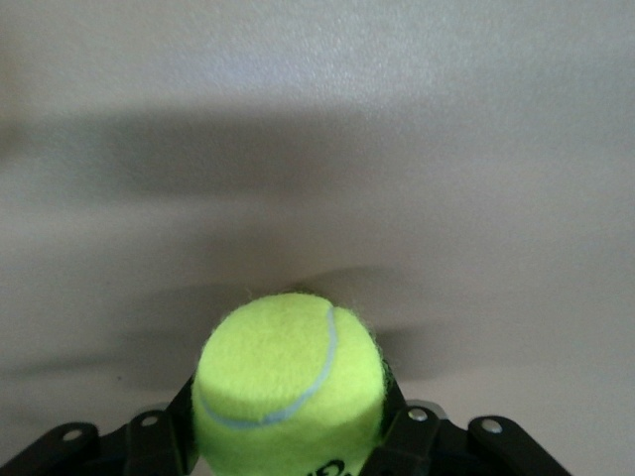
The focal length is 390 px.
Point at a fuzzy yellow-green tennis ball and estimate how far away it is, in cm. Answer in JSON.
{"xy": [288, 389], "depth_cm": 10.9}
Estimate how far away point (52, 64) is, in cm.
12.4
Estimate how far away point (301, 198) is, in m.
0.14
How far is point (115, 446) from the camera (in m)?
0.11
